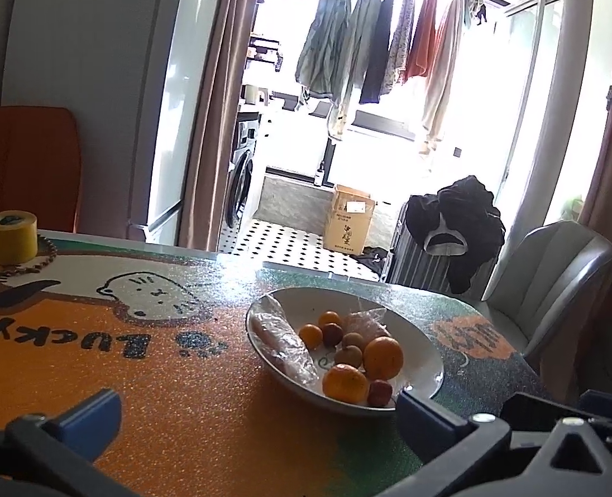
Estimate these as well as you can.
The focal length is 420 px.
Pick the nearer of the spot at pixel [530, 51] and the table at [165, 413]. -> The table at [165, 413].
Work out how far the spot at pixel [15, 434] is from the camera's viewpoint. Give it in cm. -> Roughly 6.9 cm.
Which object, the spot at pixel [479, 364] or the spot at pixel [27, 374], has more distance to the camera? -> The spot at pixel [479, 364].
